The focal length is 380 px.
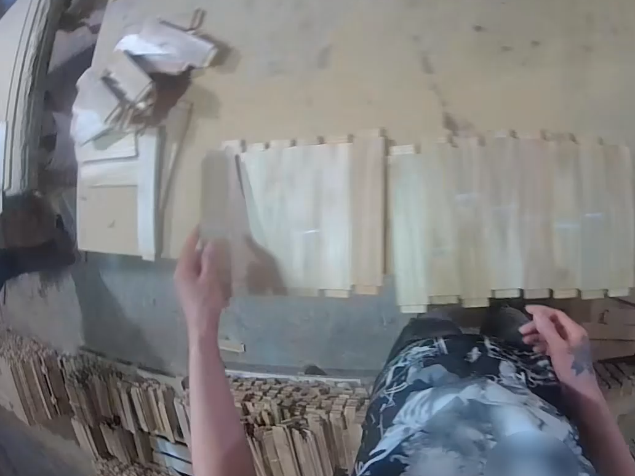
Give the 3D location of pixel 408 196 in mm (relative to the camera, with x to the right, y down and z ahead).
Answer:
(126, -58, 519)

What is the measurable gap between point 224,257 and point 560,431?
1.613ft

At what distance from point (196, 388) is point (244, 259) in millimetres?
235

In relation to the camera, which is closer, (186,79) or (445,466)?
(445,466)

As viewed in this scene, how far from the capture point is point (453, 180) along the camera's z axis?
496mm

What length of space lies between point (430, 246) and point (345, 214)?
0.433 feet

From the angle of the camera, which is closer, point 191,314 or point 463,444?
point 463,444

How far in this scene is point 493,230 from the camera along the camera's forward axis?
482 mm

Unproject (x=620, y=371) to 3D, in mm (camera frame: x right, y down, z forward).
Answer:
(989, 456, 902)

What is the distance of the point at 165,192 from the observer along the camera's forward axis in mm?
659

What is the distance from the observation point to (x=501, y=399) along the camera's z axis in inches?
12.44

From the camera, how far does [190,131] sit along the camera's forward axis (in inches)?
25.03

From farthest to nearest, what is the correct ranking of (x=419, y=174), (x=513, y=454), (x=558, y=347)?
(x=419, y=174), (x=558, y=347), (x=513, y=454)

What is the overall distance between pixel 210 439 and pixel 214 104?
514mm

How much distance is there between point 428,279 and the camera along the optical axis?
1.707 feet

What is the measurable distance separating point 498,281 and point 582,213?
0.16 metres

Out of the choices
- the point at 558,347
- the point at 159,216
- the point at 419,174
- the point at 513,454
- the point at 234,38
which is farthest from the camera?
the point at 159,216

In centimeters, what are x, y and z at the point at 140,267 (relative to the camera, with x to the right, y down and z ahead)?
(-100.3, 15.4, 195.8)

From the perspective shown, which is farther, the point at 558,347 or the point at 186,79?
the point at 186,79

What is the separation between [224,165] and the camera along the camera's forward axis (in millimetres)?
589

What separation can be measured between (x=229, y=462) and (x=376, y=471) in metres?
0.21

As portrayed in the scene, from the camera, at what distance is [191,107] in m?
0.63

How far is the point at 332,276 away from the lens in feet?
1.86
